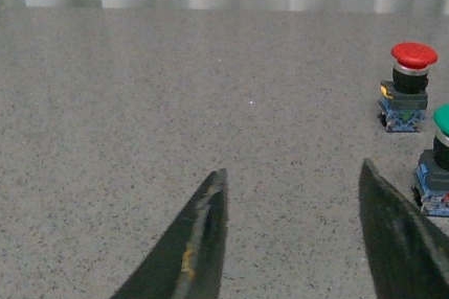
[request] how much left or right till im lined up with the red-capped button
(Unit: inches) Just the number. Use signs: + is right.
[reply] 5.2
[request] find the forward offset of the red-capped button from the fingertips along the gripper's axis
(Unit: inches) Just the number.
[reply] 9.4
